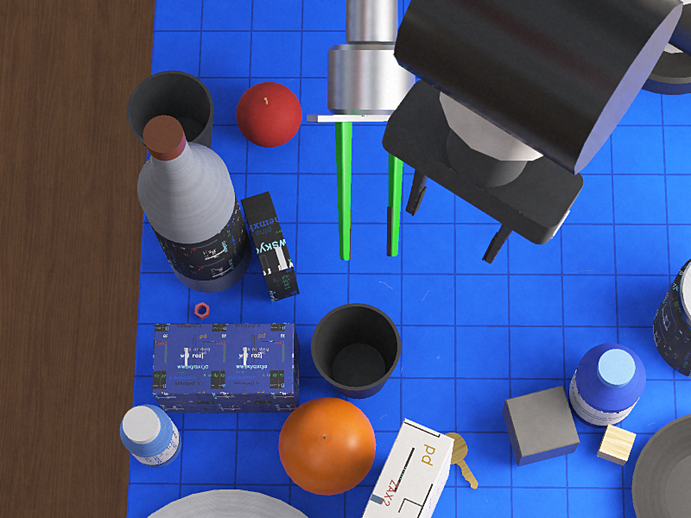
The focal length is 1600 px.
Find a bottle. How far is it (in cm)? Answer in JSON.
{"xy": [150, 436], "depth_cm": 133.5}
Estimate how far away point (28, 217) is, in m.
2.234
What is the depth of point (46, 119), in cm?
227.6
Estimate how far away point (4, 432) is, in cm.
214.6
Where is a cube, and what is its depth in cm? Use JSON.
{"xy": [540, 426], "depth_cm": 136.6}
